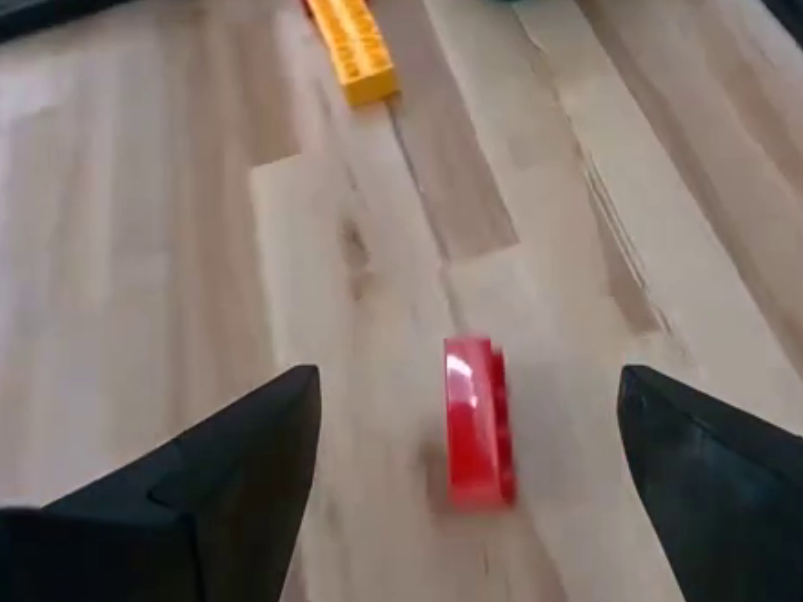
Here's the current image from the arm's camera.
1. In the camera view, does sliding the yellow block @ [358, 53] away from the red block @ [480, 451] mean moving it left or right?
left
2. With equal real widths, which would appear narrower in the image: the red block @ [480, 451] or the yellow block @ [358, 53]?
the yellow block
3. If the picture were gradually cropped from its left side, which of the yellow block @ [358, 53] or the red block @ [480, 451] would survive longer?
the red block
